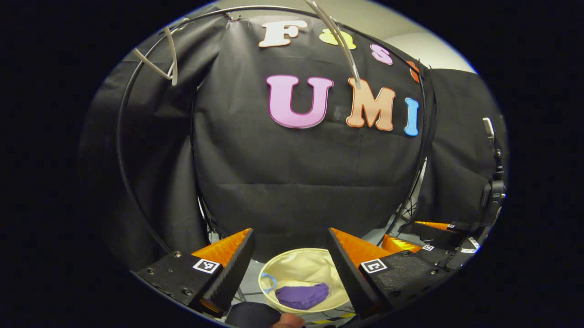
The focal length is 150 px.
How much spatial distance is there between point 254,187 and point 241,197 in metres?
0.094

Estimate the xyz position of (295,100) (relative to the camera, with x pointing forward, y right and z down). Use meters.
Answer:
(0.555, 0.015, -0.318)

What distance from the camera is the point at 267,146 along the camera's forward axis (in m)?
0.599

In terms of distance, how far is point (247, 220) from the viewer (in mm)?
696

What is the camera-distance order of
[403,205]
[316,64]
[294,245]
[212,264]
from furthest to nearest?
[294,245] > [403,205] > [316,64] > [212,264]

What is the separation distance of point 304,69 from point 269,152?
1.515 feet

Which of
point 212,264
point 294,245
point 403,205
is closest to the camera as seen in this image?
point 212,264

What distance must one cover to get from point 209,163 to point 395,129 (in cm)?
96.7

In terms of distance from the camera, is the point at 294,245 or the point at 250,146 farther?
the point at 294,245

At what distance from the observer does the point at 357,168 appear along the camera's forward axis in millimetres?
692

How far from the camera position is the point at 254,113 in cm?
54.7

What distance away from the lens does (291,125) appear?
0.586 meters

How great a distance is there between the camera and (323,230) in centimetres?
79.7

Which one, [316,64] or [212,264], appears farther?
[316,64]

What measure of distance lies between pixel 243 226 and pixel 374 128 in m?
0.903

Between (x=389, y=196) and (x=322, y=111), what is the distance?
64.5cm

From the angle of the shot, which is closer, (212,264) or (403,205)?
(212,264)

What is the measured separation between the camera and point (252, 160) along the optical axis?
60.9 cm

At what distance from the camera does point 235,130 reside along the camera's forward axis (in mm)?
554

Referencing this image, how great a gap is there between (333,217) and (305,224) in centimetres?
16.7

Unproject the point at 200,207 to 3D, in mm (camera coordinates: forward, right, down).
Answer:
(642, -484, 245)

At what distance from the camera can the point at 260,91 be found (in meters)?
0.523

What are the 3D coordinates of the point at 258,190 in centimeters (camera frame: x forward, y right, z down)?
(65.3, -15.7, 11.9)
